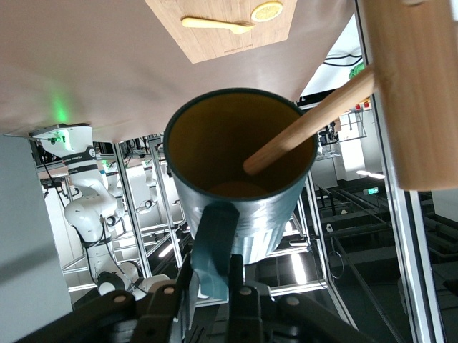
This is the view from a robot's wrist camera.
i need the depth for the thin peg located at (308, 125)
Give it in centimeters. 12
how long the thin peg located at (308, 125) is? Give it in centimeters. 8
